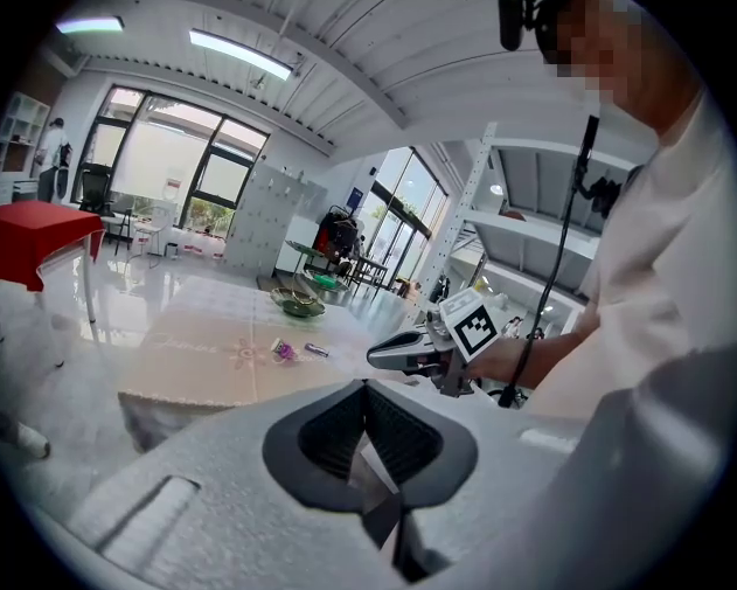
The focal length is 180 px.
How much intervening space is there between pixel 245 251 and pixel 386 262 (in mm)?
3728

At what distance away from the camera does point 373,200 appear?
4208 mm

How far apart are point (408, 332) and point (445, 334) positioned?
7.3 cm

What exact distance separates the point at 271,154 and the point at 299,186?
2.683ft

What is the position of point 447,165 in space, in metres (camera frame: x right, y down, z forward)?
(2.473, -4.030, 4.495)

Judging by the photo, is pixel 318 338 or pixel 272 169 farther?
pixel 272 169

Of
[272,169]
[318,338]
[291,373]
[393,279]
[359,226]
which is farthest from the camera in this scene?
[393,279]

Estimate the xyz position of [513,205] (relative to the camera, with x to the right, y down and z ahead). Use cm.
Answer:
(100.1, -62.1, 94.2)

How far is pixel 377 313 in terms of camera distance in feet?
11.06

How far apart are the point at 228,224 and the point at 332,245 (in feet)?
6.84

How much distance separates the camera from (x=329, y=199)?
132.27 inches

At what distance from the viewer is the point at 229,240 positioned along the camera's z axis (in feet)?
7.64

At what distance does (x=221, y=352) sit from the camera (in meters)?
0.34

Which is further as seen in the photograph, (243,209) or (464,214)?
(243,209)

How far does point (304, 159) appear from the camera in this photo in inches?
106.97

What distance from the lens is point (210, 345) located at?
1.106 ft

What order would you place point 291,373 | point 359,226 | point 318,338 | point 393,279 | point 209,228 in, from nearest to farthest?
point 291,373 < point 318,338 < point 209,228 < point 359,226 < point 393,279

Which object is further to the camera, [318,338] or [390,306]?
[390,306]

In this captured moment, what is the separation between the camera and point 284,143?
7.809 ft

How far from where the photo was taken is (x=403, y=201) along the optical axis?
4731mm

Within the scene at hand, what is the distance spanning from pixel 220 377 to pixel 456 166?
6.45 metres

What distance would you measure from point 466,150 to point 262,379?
590.6 cm

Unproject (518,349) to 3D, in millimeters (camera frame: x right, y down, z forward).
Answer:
(238, 88, 226)
